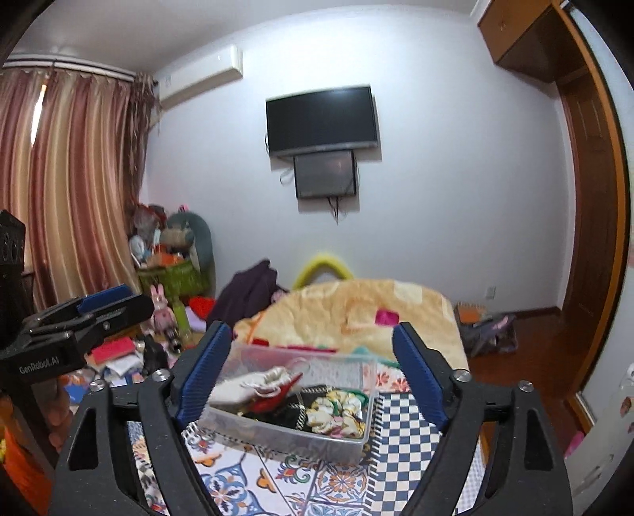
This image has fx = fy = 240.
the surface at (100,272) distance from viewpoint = 1353 mm
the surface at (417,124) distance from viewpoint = 1321 mm
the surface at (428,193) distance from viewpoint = 1434 mm
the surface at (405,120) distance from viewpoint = 1336 mm
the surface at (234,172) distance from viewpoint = 1702 mm
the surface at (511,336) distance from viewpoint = 1139 mm
